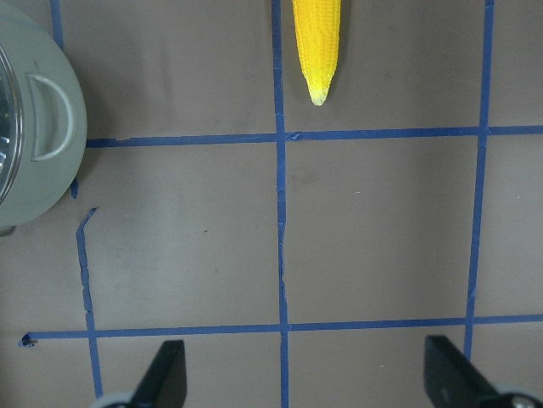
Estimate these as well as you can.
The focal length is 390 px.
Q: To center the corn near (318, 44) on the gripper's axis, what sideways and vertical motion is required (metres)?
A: Right by 0.031 m, up by 0.194 m
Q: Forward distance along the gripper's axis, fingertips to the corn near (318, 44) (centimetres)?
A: About 25.9 cm
